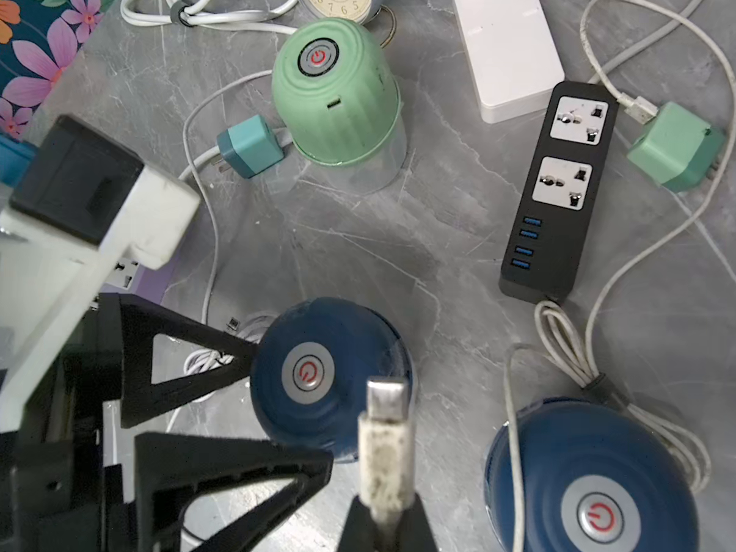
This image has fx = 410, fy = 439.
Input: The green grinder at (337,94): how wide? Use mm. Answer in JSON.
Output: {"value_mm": 79}
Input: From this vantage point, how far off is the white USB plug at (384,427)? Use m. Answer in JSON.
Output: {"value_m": 0.077}
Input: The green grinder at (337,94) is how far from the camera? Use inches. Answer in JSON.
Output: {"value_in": 10.3}
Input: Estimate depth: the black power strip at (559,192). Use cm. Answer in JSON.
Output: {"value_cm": 29.1}
